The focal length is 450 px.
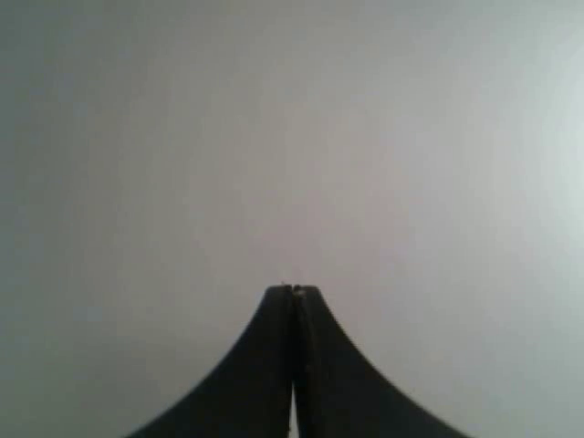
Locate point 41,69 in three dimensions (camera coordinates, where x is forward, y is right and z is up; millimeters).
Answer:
(469, -257, 133)

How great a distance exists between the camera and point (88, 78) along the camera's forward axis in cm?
47.2

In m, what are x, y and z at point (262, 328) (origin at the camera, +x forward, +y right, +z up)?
(0.091, -0.006, -0.026)

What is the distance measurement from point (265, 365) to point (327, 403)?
1.5 cm

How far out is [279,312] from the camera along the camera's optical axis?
99 millimetres

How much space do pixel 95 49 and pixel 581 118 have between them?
53.8 centimetres

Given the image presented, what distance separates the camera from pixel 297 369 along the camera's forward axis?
10.0cm

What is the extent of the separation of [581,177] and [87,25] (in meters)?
0.56

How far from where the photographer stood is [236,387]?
2.83 inches

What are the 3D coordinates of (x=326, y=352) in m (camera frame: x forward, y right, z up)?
(0.083, 0.007, -0.028)

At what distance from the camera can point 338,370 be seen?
77mm

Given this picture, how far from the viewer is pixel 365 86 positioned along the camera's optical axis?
1.630 ft

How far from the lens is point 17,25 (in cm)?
47.6

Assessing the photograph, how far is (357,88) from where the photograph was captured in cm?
49.5

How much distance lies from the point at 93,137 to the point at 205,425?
45.3cm

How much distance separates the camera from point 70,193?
0.45m

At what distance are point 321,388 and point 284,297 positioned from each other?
0.04 meters

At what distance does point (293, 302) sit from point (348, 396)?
1.44 inches
